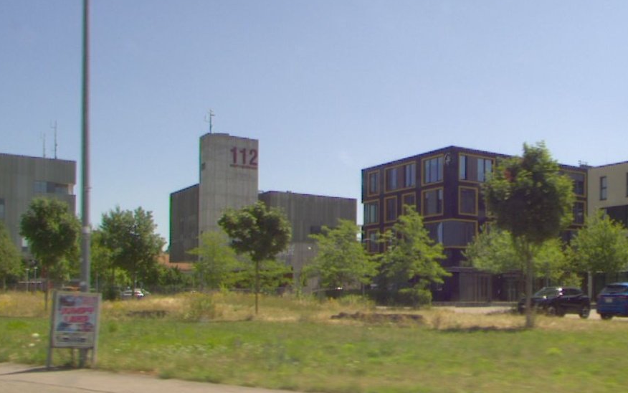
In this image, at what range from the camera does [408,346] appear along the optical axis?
15657 mm

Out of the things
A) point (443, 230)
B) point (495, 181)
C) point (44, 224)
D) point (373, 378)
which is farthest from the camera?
point (443, 230)

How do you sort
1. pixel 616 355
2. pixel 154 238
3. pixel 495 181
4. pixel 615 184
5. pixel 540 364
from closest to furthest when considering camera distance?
1. pixel 540 364
2. pixel 616 355
3. pixel 495 181
4. pixel 154 238
5. pixel 615 184

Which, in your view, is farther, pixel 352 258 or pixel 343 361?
pixel 352 258

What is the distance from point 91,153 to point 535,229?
46.8ft

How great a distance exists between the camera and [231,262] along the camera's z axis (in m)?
74.7

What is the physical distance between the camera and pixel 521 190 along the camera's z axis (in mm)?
21900

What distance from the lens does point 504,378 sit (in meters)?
10.0

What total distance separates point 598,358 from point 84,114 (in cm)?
1016

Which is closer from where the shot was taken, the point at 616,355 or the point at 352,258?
the point at 616,355

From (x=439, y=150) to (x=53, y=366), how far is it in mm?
66150

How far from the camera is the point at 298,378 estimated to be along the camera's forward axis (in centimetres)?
952

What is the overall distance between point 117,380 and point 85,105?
15.3 ft

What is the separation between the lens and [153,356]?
12.6 metres

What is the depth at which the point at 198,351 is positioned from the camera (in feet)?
44.4

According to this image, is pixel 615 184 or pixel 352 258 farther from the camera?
pixel 615 184

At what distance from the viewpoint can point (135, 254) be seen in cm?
5109

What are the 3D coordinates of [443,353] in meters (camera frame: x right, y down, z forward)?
(2.48, 2.88, 13.09)

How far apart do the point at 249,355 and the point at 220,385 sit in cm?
286

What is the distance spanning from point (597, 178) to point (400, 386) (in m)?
65.5

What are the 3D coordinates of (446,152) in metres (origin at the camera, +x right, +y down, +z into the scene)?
(14.15, -4.52, 74.10)

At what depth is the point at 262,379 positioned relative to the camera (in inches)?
387

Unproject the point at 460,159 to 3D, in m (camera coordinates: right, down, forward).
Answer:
(15.61, -3.84, 73.97)
